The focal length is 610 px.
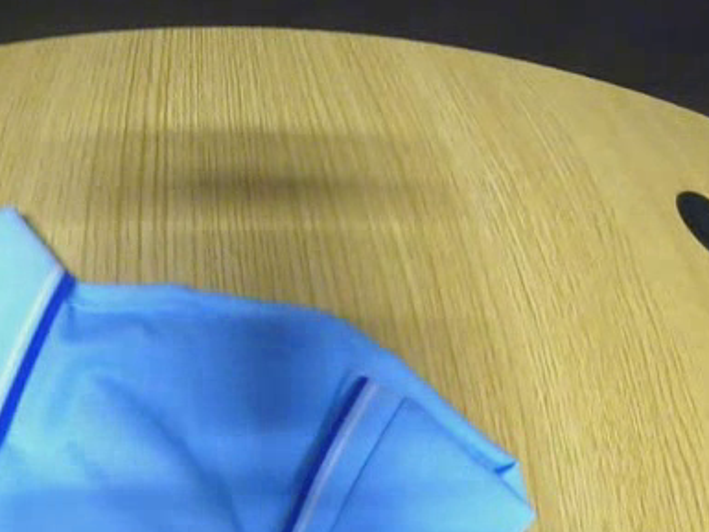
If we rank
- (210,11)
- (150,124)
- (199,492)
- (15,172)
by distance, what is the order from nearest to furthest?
(199,492) < (15,172) < (150,124) < (210,11)

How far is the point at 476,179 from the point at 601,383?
11.3 cm

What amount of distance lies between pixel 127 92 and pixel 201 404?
0.584ft

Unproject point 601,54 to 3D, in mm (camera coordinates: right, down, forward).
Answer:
(164, -172, 349)

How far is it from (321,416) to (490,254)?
10.6cm

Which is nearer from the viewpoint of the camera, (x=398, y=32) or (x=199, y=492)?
(x=199, y=492)

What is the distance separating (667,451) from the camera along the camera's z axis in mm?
197

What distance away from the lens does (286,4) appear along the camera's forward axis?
0.992 ft

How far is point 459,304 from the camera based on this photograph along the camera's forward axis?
214 mm

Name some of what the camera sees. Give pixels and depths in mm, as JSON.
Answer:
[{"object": "wooden bench", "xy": [555, 497], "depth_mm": 174}]

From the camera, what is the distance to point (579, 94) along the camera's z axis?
350 millimetres

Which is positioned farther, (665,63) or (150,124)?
(665,63)

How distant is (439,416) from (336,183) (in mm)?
114

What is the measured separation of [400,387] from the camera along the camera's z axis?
0.608 feet

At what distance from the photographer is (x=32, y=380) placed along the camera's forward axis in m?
0.156

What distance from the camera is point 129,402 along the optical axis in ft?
0.530

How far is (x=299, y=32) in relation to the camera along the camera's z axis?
0.319m

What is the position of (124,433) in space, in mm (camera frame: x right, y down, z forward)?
(-67, 53, 155)
